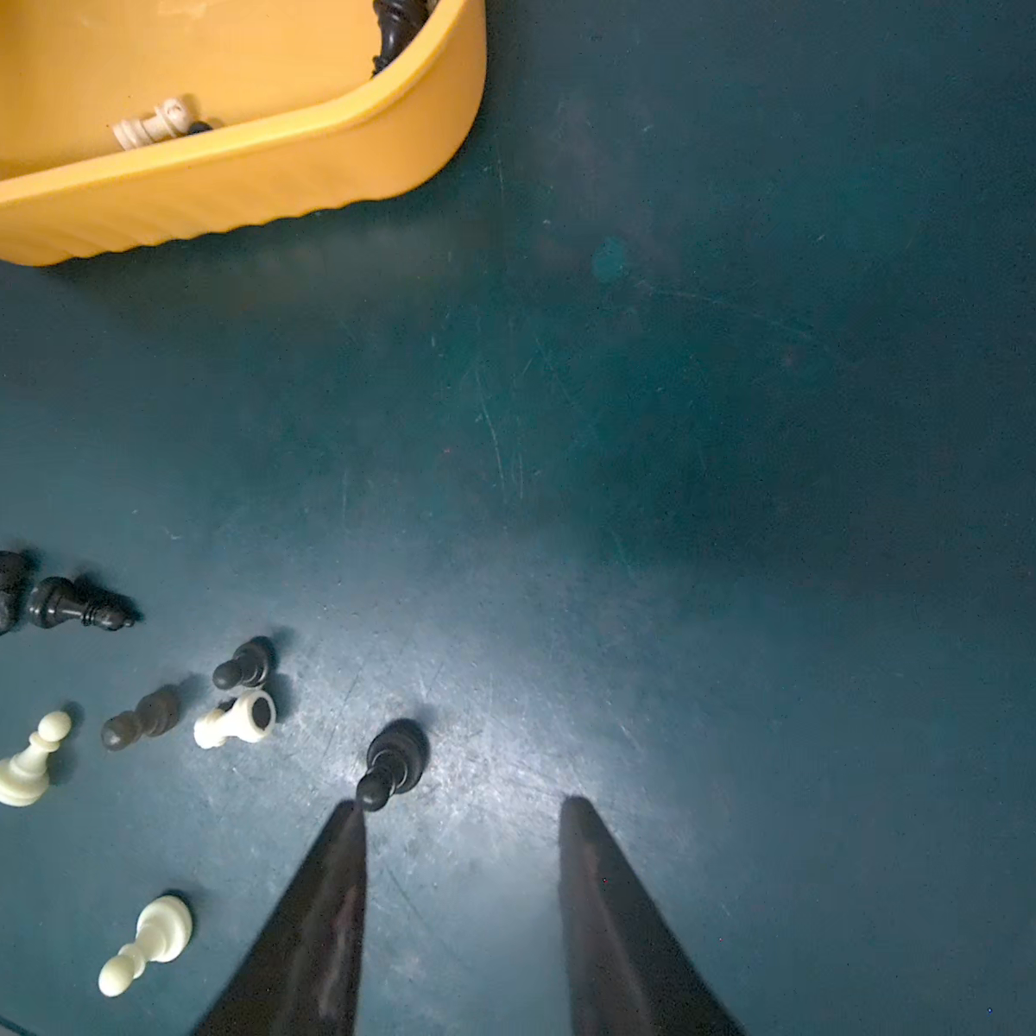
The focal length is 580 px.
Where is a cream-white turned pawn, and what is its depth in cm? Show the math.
Location: (246, 721)
Edges: (198, 743), (274, 707)
Size in the image = sqrt((274 - 198)^2 + (743 - 707)^2) = 84 px
Physical size: about 3.2 cm
Depth = focal length * physical size / size in the image = 580 * 3.2 / 84 = 22.1 cm
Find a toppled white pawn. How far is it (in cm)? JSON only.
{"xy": [15, 782], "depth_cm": 23.6}
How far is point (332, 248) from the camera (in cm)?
22.6
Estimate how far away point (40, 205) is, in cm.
18.0
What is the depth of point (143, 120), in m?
0.240
